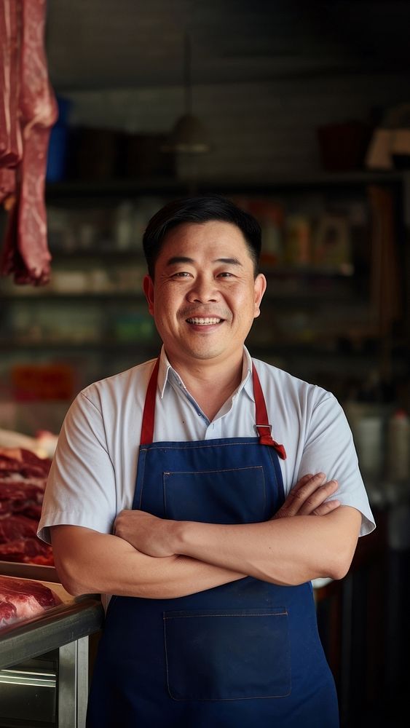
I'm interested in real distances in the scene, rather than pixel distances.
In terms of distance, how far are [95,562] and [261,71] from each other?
534cm

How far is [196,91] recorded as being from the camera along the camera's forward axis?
6.68 metres

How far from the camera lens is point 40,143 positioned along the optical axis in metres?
3.22

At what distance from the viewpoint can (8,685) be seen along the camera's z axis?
196 cm

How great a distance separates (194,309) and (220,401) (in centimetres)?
23

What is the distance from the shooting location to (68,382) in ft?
22.3

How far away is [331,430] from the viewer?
6.17 feet

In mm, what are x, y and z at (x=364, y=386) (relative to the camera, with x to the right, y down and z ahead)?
(987, 138, 5691)

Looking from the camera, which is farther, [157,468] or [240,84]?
[240,84]

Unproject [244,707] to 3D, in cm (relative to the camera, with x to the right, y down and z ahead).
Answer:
(7, 65, 175)

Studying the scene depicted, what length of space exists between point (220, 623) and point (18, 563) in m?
0.71

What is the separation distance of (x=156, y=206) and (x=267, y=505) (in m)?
4.88

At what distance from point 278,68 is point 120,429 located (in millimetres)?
5051

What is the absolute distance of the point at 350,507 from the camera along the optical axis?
5.96 ft

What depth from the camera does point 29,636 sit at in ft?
5.58

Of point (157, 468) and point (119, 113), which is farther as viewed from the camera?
point (119, 113)

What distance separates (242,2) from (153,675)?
456cm

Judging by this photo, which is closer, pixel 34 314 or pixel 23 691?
pixel 23 691

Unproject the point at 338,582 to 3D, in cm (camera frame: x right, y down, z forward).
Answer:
(52, 85, 357)

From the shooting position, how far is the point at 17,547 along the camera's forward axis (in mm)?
2381

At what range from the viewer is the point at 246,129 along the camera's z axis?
21.6 feet
